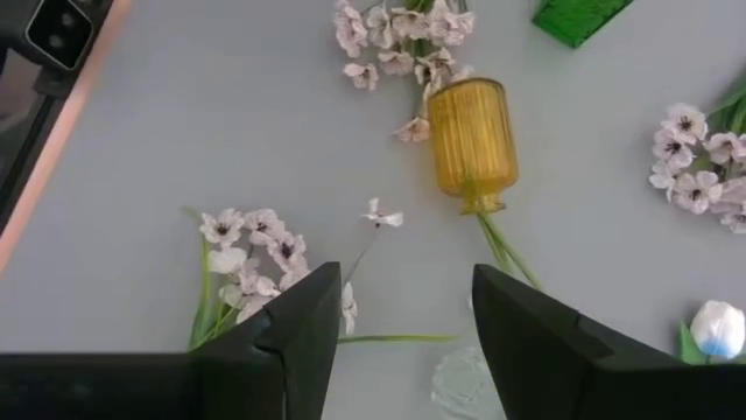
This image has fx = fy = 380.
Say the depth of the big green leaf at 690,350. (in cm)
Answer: Depth: 31.2 cm.
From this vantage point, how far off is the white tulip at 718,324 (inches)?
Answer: That's 12.1 in.
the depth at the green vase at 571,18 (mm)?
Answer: Close to 325 mm.
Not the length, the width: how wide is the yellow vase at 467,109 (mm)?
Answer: 57 mm or so.
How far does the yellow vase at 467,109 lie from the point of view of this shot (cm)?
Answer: It's 27.0 cm away.
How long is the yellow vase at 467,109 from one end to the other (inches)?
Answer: 3.7 in or so.
